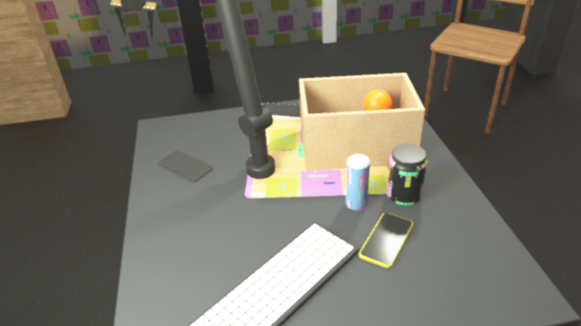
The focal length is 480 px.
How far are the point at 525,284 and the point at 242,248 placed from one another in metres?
0.60

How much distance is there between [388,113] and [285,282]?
491 millimetres

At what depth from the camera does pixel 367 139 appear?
4.048ft

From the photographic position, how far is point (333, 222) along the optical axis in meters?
1.13

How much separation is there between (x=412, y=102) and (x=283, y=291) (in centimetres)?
61.2

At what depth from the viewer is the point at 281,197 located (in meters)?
1.21

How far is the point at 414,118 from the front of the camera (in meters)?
1.20

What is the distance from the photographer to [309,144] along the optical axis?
123.6 centimetres

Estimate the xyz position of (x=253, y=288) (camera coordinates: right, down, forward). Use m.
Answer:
(-0.073, 0.250, 0.968)

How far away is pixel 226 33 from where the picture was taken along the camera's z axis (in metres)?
1.08

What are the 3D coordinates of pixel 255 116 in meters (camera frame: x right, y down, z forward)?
(-0.085, -0.111, 1.171)

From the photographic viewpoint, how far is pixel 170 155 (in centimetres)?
136.1

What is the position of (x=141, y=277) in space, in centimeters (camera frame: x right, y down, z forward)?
(-31.3, 24.0, 102.9)

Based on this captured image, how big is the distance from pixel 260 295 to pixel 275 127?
0.63 m

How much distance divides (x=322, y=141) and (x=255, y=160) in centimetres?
18.0

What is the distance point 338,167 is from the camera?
1.28m

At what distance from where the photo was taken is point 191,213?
1179 millimetres
